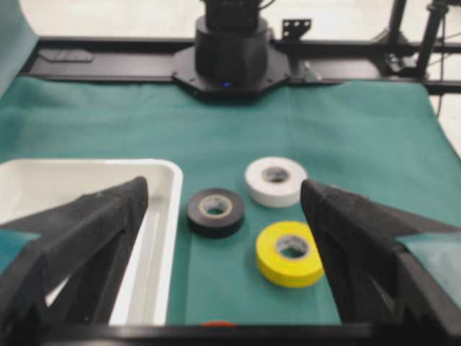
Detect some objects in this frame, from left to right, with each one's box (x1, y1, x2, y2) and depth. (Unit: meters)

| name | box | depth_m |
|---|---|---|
| white plastic tray | [0, 159, 183, 325] | 0.559 |
| black tape roll | [187, 188, 244, 238] | 0.547 |
| white tape roll | [245, 157, 308, 208] | 0.592 |
| yellow tape roll | [256, 221, 324, 288] | 0.498 |

